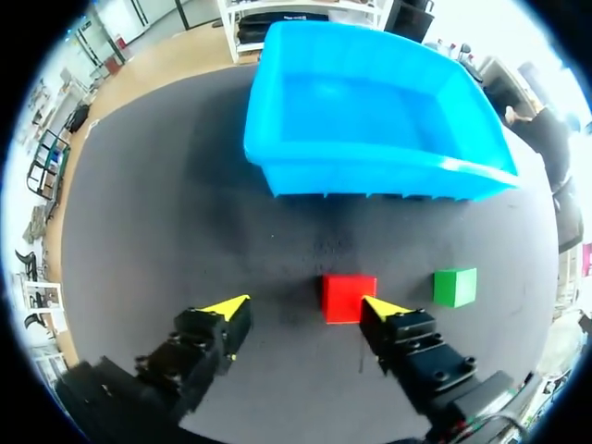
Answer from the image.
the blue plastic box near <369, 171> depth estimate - 10 cm
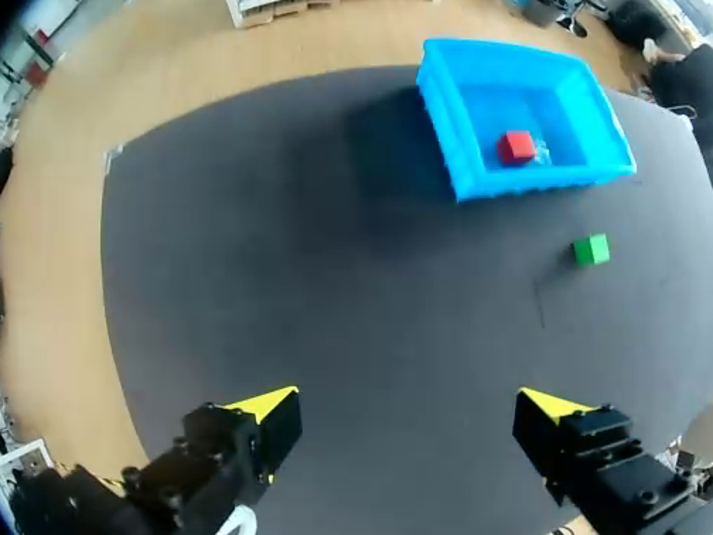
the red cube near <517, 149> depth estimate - 25 cm
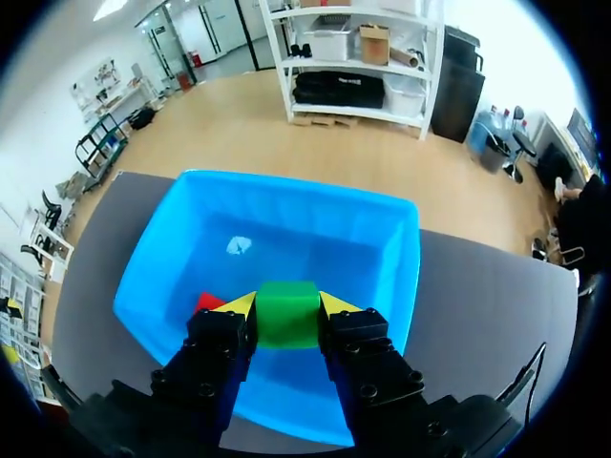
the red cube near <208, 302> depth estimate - 16 cm
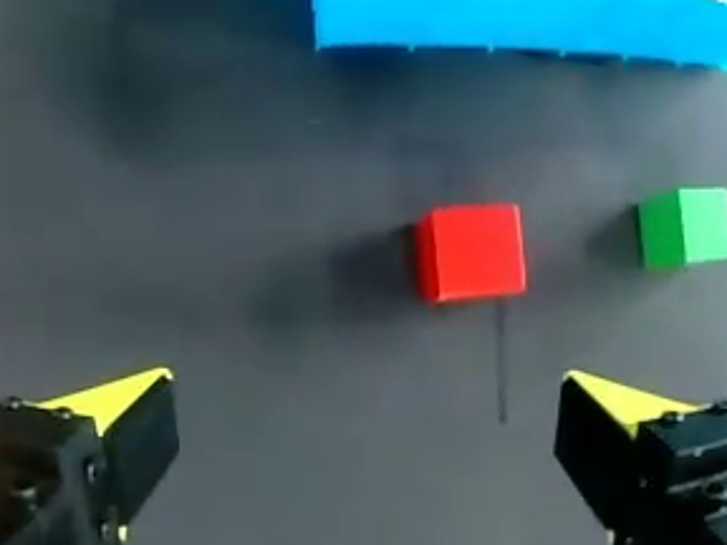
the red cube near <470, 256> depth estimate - 17 cm
